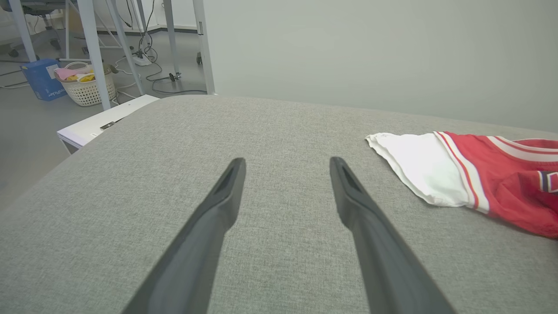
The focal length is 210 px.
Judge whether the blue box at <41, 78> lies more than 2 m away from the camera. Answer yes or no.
no
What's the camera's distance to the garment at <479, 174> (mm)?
The camera is 233 mm from the garment at <479, 174>.
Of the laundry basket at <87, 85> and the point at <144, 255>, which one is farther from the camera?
I'd go with the laundry basket at <87, 85>.
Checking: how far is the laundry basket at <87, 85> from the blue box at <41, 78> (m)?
They're about 0.327 m apart.
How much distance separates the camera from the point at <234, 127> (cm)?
Approximately 32.3 cm.
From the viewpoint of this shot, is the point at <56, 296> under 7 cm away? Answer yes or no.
no
